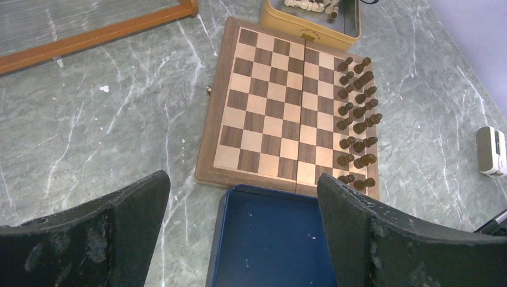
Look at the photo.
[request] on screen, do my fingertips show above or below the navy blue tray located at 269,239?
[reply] Above.
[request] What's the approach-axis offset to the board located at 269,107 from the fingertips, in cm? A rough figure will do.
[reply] Roughly 22 centimetres.
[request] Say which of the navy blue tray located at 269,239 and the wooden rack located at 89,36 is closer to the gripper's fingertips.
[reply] The navy blue tray.
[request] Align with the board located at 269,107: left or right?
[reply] Right.
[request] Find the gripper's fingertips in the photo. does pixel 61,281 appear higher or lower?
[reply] Lower.
